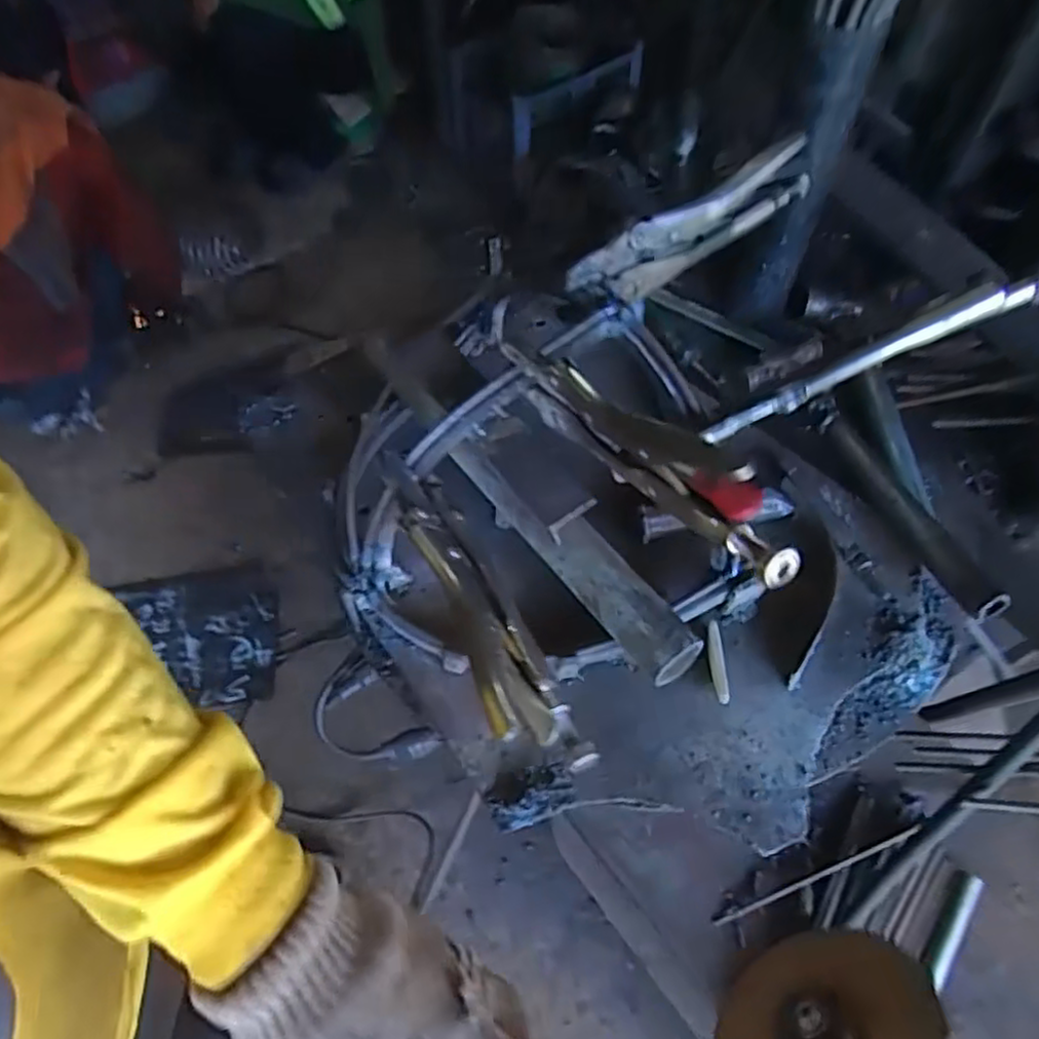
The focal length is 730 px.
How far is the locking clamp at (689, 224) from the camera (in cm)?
41.3
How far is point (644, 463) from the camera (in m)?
0.304
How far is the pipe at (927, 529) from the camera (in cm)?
45.2
